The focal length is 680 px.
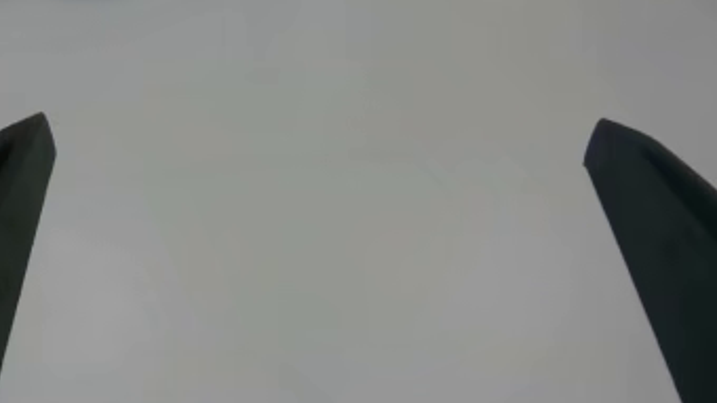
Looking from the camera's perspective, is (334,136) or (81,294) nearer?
(81,294)

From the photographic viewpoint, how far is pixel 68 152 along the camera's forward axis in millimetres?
314

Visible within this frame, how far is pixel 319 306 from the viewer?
26.8 cm

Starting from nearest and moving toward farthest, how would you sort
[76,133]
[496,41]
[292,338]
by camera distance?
[292,338], [76,133], [496,41]

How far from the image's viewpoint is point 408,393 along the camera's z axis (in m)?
0.248

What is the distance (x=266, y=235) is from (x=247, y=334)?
0.049 metres

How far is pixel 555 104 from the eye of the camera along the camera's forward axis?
37.1 centimetres

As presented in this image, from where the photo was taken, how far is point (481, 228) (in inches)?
11.98

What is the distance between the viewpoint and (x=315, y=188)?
312 millimetres

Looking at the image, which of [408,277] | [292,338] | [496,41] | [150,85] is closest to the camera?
[292,338]

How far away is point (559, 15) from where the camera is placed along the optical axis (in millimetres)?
436

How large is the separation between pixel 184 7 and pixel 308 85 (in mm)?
111

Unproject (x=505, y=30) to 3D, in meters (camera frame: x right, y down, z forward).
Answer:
(0.087, -0.103, 0.419)

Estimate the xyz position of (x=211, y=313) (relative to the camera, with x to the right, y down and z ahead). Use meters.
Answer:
(-0.057, 0.043, 0.261)

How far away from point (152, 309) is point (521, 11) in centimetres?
29.9

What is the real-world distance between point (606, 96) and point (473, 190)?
0.365ft

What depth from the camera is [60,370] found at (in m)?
0.238

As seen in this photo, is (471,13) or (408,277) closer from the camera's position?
(408,277)

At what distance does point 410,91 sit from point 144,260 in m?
0.171

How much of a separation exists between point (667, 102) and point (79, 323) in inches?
12.37

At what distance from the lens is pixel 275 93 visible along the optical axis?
358mm

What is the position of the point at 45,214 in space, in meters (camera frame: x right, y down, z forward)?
(-0.138, 0.006, 0.286)
